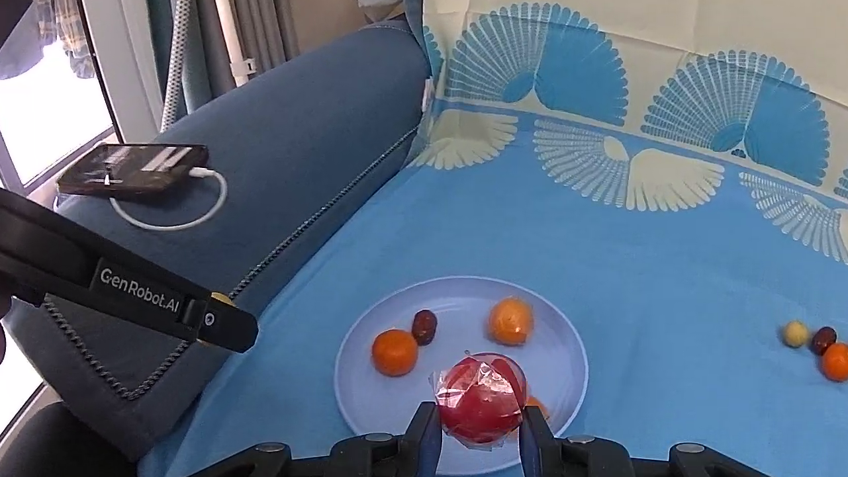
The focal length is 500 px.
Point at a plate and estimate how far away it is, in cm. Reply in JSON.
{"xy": [373, 401], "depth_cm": 38.4}
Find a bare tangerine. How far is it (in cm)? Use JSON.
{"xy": [840, 363], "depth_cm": 36.7}
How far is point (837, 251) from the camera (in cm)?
50.4
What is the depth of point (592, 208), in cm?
58.0
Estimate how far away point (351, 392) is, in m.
0.381
